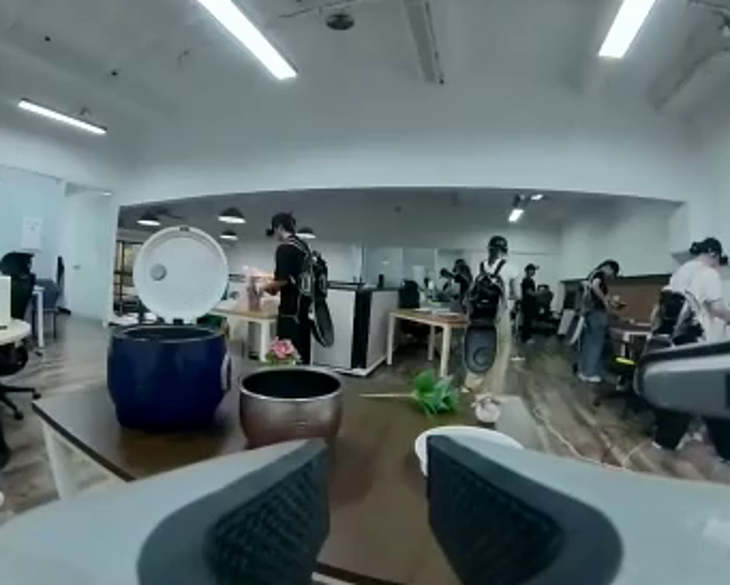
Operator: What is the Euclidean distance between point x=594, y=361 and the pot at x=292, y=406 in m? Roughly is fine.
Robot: Approximately 4.2 meters
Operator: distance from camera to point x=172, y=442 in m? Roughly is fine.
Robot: Approximately 0.6 meters
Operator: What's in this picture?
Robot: A gripper's two fingers point at a dark table holding an open rice cooker, a metallic pot, a white dish and some artificial plants, with people working in an office-like room behind.
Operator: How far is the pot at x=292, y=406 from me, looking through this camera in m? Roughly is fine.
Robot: Approximately 0.6 meters
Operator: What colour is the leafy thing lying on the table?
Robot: Bright green
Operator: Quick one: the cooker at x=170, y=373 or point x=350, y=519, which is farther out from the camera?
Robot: The cooker at x=170, y=373
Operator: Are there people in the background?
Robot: Yes, several people are standing around the room behind the table.
